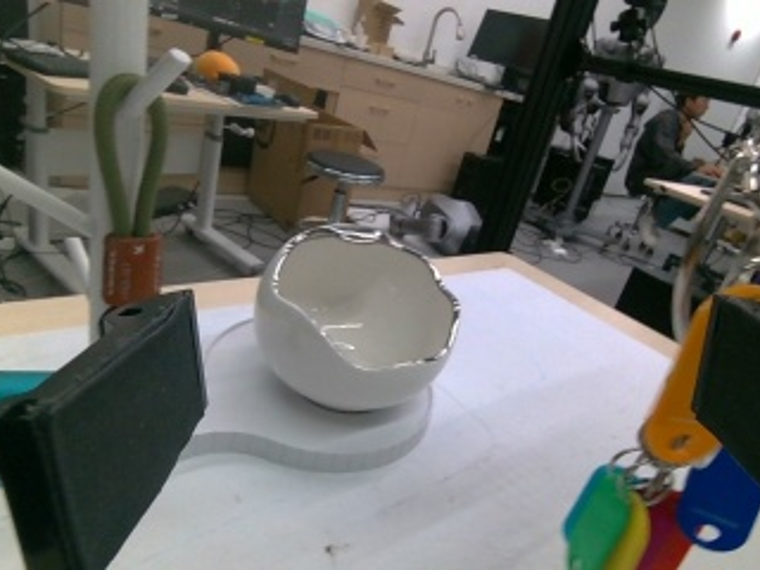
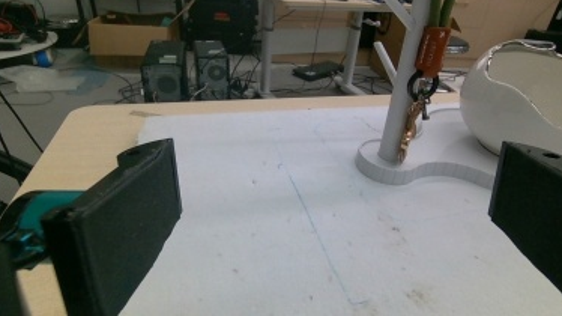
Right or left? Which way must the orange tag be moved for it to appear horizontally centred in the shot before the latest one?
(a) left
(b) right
b
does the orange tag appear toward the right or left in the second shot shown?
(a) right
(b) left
a
